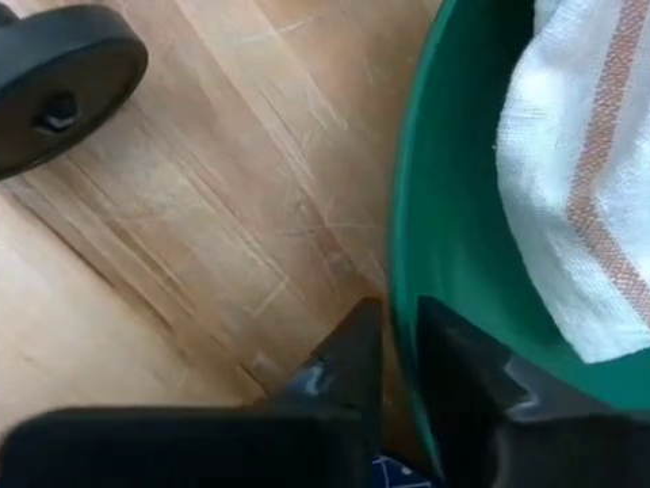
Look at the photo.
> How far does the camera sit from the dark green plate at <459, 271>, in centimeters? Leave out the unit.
11.4
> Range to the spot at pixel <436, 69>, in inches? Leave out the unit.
3.8
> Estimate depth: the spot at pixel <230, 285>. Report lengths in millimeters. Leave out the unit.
117
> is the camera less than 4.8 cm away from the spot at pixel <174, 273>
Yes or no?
No
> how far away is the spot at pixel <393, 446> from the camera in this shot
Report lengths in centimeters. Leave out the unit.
12.4
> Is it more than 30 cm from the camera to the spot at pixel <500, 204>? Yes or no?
No
